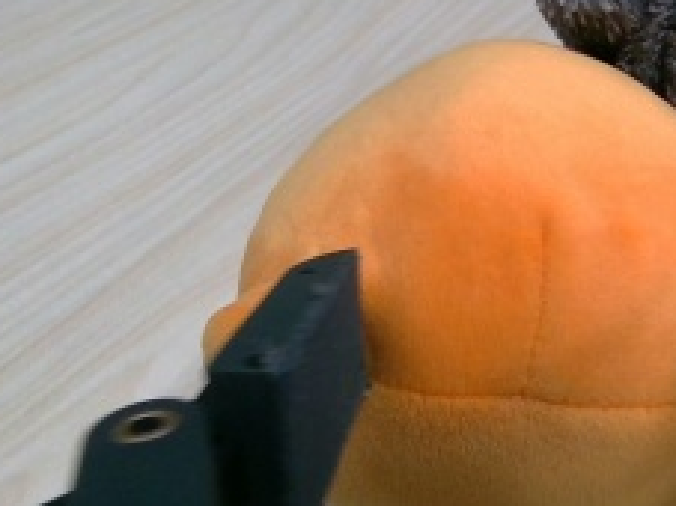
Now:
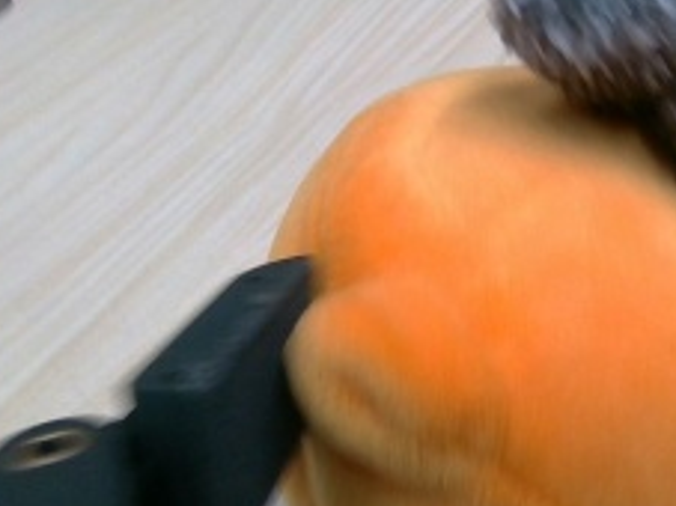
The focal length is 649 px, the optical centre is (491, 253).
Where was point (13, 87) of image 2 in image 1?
[102, 16]
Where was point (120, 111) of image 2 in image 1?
[206, 50]
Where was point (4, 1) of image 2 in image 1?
out of view
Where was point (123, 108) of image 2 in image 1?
[209, 48]
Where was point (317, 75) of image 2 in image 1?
[391, 44]
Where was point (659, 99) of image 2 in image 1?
moved
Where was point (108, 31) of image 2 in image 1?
out of view
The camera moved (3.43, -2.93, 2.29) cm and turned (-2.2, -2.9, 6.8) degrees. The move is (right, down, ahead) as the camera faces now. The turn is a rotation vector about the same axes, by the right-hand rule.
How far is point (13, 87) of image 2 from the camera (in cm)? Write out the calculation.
In image 1: (102, 16)
Lens distortion: small
With the camera's turn undone = (102, 16) rotated by (2.2, 2.9, -6.8) degrees = (115, 40)
Shift in x = 115 − 13 = 102 px
Pixels from centre = 115 − 491 = -376 px
Depth = (focal length × move right − pixels from centre × move ahead) / shift = (649 × 3.43 − (-376) × 2.29) / 102 = (2226.07 − (-861.04)) / 102 = 3087.11 / 102 = 30.3 cm
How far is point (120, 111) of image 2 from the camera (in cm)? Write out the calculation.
In image 1: (206, 50)
Lens distortion: small
With the camera's turn undone = (206, 50) rotated by (2.2, 2.9, -6.8) degrees = (218, 60)
Shift in x = 218 − 120 = 98 px
Pixels from centre = 218 − 491 = -273 px
Depth = (focal length × move right − pixels from centre × move ahead) / shift = (649 × 3.43 − (-273) × 2.29) / 98 = (2226.07 − (-625.17)) / 98 = 2851.24 / 98 = 29.1 cm
